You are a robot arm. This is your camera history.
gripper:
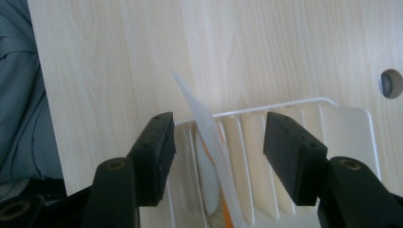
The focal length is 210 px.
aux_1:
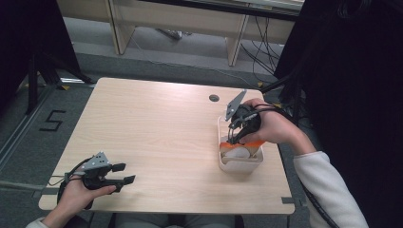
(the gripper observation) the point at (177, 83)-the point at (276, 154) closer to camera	point at (276, 154)
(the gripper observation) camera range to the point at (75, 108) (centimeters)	26
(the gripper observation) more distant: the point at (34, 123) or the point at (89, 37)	point at (34, 123)
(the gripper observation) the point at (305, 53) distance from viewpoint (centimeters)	31
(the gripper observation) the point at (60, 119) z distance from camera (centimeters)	26
